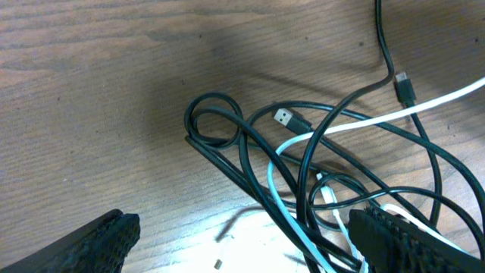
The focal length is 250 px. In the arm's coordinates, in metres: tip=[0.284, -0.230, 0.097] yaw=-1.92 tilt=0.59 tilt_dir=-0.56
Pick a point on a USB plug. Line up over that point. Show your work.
USB plug: pixel (282, 117)
Where the gripper would land: (225, 194)
Offset right in the picture ≈ 0.046 m
Offset up in the picture ≈ 0.064 m
Picture right, in the arm's axes = (cos(yaw), sin(yaw)) = (cos(-1.92), sin(-1.92)) = (-0.342, -0.940)
Picture up, in the arm's axes = (-sin(yaw), cos(yaw)) = (0.940, -0.342)
Move = offset right × picture right + offset up × picture up = 0.046 × (-0.342, -0.940) + 0.064 × (0.940, -0.342) = (0.044, -0.065) m
Goal = tip + move = (0.284, -0.230) + (0.044, -0.065) = (0.328, -0.295) m
Distance to move = √(0.044² + (-0.065)²) = 0.078 m
Already lined up (within 0.02 m)? 0.078 ≥ 0.02, so no
